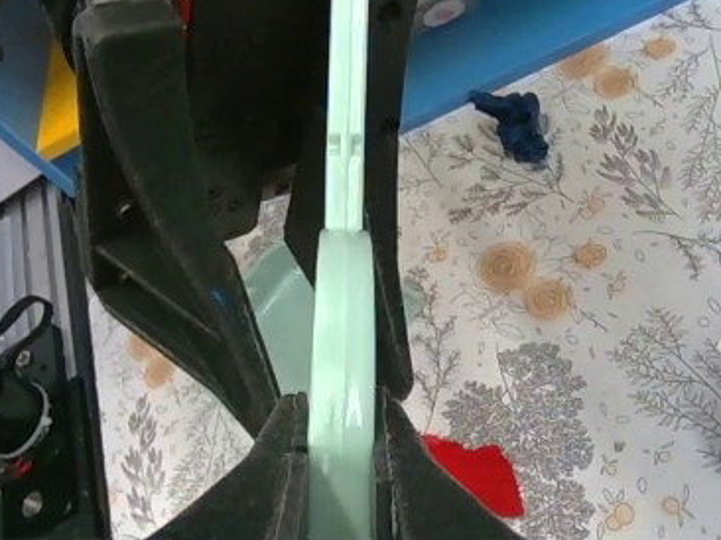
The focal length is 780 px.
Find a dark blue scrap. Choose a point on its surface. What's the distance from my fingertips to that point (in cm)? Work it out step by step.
Where the fingertips would meet: at (346, 412), depth ≈ 14.9 cm
Dark blue scrap: at (517, 111), depth ≈ 53.9 cm
Ahead = object depth - fingertip depth = 53.9 - 14.9 = 39.0 cm
Right of the fingertips ≈ 11.5 cm
Down from the fingertips ≈ -15.9 cm
Straight-line distance = sqrt(ahead^2 + right^2 + down^2) = sqrt(39.0^2 + 11.5^2 + (-15.9)^2) = 43.7 cm
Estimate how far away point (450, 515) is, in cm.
8.9
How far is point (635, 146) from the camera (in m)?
0.513
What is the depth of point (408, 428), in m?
0.125
